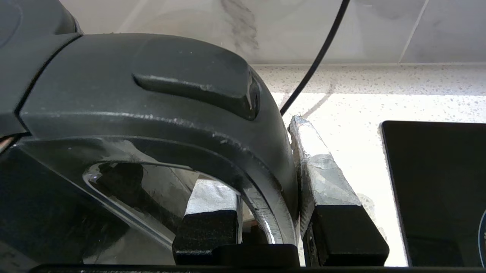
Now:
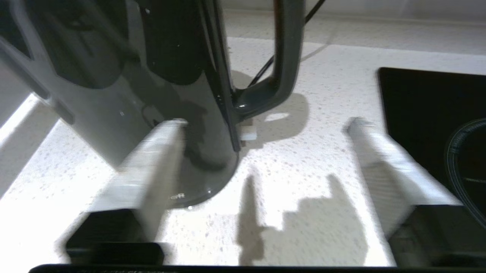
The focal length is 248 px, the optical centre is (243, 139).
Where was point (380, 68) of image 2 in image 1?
[384, 122]
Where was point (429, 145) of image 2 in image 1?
[452, 223]
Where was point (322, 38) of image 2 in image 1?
[318, 88]
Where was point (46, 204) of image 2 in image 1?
out of view
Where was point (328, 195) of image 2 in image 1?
out of view
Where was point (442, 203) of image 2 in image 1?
on the gripper
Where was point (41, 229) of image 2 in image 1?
out of view
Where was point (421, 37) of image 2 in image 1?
[429, 81]
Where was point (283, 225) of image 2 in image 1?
out of view
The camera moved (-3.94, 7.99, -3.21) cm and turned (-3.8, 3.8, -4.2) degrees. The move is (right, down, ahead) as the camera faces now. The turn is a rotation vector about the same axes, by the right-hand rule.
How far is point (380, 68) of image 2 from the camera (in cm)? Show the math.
Match in image 1: (384, 122)
Lens distortion: small
Corrected for the turn = (384, 122) rotated by (3.8, -3.8, 4.2) degrees = (365, 116)
Parallax in y = 116 - 68 = 48 px
Pixels from centre = 116 - 139 = -23 px
Depth = (focal length * move down - pixels from centre * move ahead) / parallax = (248 * 7.99 - (-23) * (-3.21)) / 48 = (1981.52 - 73.83) / 48 = 1907.69 / 48 = 39.7 cm
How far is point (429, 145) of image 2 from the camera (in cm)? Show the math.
Match in image 1: (452, 223)
Lens distortion: small
Corrected for the turn = (452, 223) rotated by (3.8, -3.8, 4.2) degrees = (416, 215)
Parallax in y = 215 - 145 = 70 px
Pixels from centre = 215 - 139 = 76 px
Depth = (focal length * move down - pixels from centre * move ahead) / parallax = (248 * 7.99 - 76 * (-3.21)) / 70 = (1981.52 - (-243.96)) / 70 = 2225.48 / 70 = 31.8 cm
